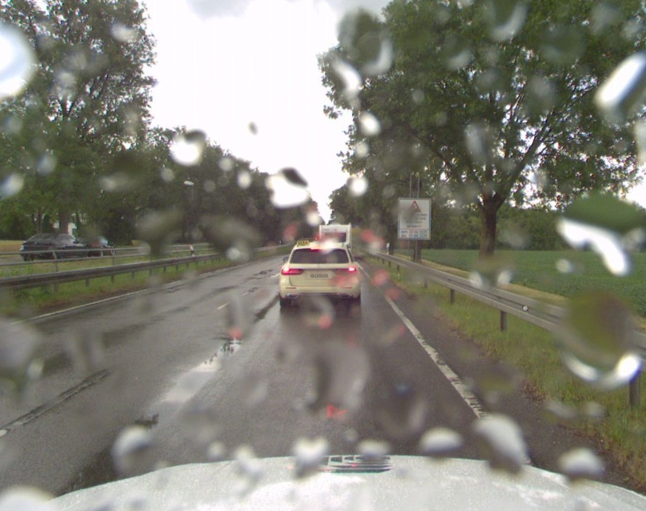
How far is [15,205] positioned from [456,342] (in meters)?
41.8

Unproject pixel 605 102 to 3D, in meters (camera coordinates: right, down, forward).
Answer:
(8.07, -4.32, 16.29)

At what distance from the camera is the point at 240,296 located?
16047mm

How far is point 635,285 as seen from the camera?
3265 centimetres

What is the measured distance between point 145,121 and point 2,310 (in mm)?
43325

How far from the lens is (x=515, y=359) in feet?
22.3

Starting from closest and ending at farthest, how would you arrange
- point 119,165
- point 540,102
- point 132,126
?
point 540,102
point 132,126
point 119,165

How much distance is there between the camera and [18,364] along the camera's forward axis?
24.5 ft

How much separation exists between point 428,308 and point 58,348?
7043 millimetres

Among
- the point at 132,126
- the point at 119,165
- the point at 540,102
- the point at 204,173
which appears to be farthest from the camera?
the point at 204,173

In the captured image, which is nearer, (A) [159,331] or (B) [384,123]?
(A) [159,331]

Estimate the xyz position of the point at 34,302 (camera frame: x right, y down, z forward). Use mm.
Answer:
(-6555, 1044, 13342)

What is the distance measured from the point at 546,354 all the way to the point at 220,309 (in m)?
7.81

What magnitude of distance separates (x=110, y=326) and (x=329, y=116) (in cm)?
1564

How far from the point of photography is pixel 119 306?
14.0 metres

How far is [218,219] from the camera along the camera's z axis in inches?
2804

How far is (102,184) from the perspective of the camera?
2293 inches

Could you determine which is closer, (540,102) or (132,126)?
(540,102)

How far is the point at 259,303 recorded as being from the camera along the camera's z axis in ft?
47.1

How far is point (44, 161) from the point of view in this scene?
43997 millimetres

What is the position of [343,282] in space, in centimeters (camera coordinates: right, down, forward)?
(41, 56, 1230)

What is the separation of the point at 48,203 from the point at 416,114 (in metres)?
34.9

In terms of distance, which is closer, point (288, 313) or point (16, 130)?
point (288, 313)
